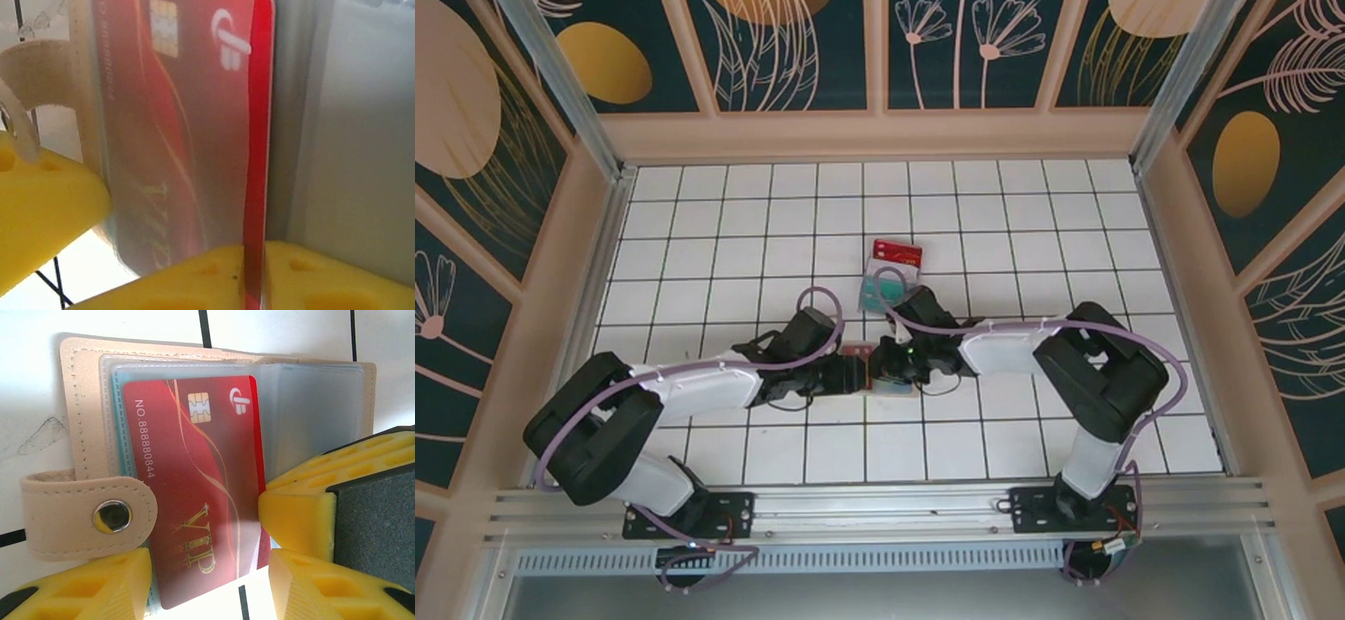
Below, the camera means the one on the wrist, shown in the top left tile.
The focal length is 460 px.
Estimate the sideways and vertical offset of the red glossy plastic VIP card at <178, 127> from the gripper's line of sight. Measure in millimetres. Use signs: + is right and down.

-16, -24

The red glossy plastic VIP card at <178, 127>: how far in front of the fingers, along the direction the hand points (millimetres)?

15

